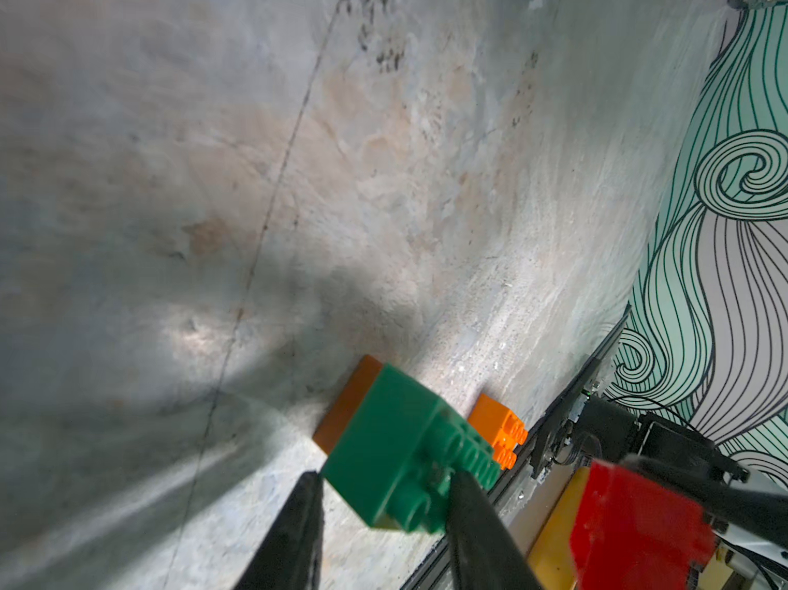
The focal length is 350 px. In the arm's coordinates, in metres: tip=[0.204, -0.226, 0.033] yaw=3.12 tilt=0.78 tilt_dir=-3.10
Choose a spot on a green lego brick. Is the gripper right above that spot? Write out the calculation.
Green lego brick: pixel (401, 453)
Spot straight below the gripper: (381, 483)
Offset right in the image: about 0.003 m
Offset up in the image: about 0.012 m
Image right, in the arm's axes = (cos(yaw), sin(yaw)) = (cos(3.12), sin(3.12)) = (-1.000, 0.022)
Image up, in the arm's axes = (-sin(yaw), cos(yaw)) = (-0.022, -1.000)
Move = offset right * image right + offset up * image up = 0.003 * (-1.000, 0.022) + 0.012 * (-0.022, -1.000) = (-0.003, -0.012) m
New position = tip + move = (0.204, -0.226) + (-0.003, -0.012) = (0.201, -0.238) m
Length of the move = sqrt((-0.003)^2 + (-0.012)^2) = 0.012 m
Lined up (within 0.02 m)? 0.012 < 0.02, so yes
